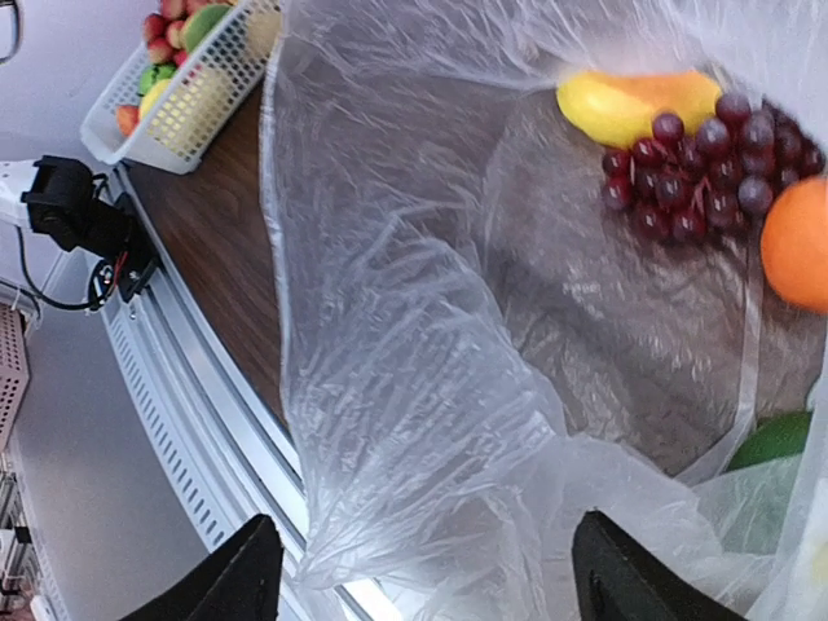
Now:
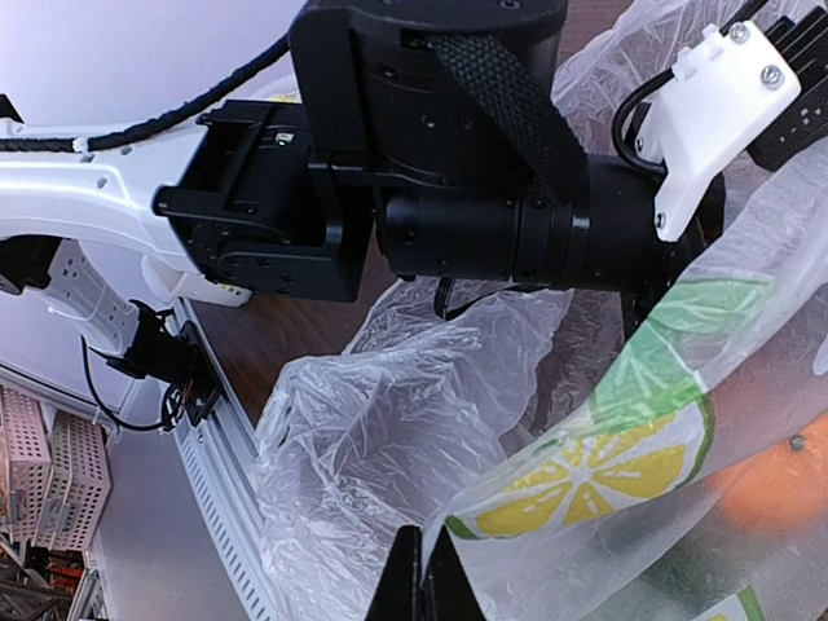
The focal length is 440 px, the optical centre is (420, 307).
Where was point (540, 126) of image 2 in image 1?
moved
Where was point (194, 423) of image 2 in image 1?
[126, 299]
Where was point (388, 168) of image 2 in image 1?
moved
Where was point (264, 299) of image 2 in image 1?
[215, 166]
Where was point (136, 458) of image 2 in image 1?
[58, 345]
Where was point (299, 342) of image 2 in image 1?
[254, 210]
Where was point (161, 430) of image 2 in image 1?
[87, 310]
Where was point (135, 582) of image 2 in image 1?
[55, 483]
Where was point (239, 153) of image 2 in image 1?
moved
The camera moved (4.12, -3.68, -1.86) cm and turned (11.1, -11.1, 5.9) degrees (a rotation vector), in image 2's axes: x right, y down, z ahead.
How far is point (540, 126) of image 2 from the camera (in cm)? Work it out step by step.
In image 1: it moved, so can't triangulate
Depth ≈ 10.2 cm
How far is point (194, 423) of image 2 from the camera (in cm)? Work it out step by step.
In image 1: (126, 299)
Lens distortion: too large to triangulate
Depth ≈ 48.4 cm
